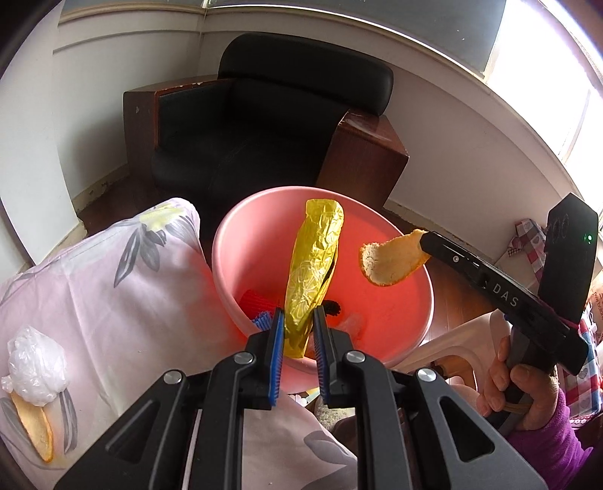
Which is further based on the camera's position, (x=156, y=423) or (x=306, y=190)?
(x=306, y=190)

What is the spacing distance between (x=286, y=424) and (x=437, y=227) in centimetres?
149.8

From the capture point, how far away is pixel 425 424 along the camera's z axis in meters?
0.046

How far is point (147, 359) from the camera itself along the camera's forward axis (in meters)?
0.140

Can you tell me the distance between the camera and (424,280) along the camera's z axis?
22.8 centimetres

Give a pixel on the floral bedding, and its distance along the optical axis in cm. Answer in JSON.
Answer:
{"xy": [124, 286], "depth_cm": 16.8}

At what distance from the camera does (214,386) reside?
0.061 m

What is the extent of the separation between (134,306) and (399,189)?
4.500ft

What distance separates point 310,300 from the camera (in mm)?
120

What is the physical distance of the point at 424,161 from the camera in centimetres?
106.4

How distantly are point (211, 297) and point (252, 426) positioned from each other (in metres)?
0.109

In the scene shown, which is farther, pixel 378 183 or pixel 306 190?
pixel 378 183

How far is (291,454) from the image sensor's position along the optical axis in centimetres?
11.8

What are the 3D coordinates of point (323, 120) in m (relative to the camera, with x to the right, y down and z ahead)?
(0.098, -0.550, 0.824)

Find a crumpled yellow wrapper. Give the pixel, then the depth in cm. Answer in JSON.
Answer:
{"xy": [314, 271], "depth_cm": 12.7}

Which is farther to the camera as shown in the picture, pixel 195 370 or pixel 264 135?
pixel 264 135

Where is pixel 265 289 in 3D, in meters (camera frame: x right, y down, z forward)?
(-0.055, 0.055, 0.369)

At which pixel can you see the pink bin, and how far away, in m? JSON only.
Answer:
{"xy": [225, 241], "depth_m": 0.198}

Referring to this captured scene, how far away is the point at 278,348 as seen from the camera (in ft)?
0.286

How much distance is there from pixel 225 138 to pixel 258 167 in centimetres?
23.7
